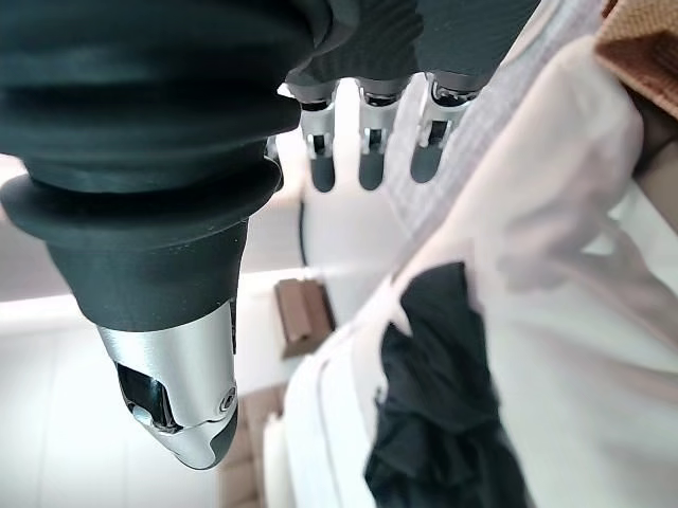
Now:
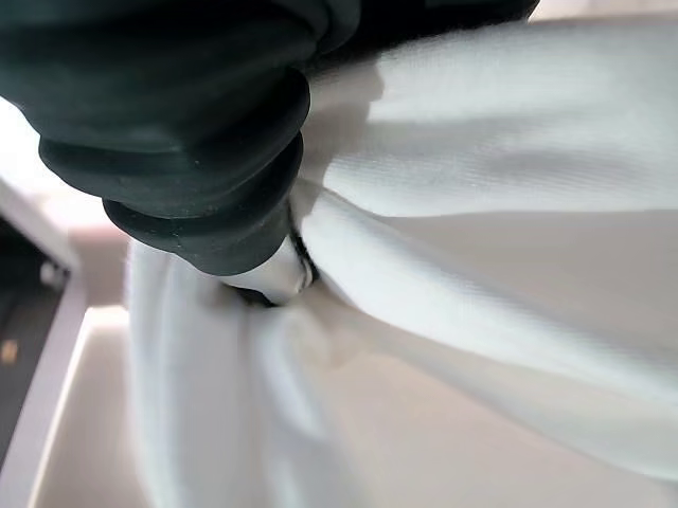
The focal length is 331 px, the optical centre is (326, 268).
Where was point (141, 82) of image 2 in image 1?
on the gripper
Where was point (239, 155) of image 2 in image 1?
on the gripper
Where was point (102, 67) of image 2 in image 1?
on the gripper
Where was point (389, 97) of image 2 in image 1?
out of view
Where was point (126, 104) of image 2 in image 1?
on the gripper
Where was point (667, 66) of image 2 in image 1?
out of view
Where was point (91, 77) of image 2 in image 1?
on the gripper
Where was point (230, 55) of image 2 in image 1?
on the gripper
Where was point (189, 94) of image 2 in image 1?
on the gripper
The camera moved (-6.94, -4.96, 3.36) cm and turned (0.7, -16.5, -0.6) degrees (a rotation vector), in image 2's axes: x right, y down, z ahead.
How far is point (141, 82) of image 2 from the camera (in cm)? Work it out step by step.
In image 1: it moves with the camera, so can't triangulate
Depth ≈ 4.2 cm
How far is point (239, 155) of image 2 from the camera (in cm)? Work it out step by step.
In image 1: it moves with the camera, so can't triangulate
Depth ≈ 5.8 cm
